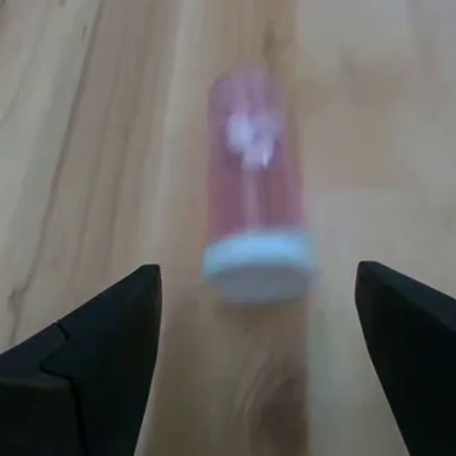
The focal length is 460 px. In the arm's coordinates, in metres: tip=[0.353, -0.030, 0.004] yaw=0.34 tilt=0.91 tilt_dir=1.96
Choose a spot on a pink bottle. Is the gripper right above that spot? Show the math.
Pink bottle: at (260, 264)
Spot straight below the gripper: (258, 284)
Error right in the image ≈ 0.001 m
Error up in the image ≈ 0.002 m
Image right, in the arm's axes = (cos(yaw), sin(yaw)) = (cos(0.34), sin(0.34)) = (0.943, 0.333)
Image up, in the arm's axes = (-sin(yaw), cos(yaw)) = (-0.333, 0.943)
Move = error right · image right + error up · image up = 0.001 · (0.943, 0.333) + 0.002 · (-0.333, 0.943) = (0.000, 0.002) m
New position = tip + move = (0.353, -0.030) + (0.000, 0.002) = (0.353, -0.028) m
Length of the move = √(0.000² + 0.002²) = 0.002 m
Lined up (within 0.02 m)? 0.002 < 0.02, so yes
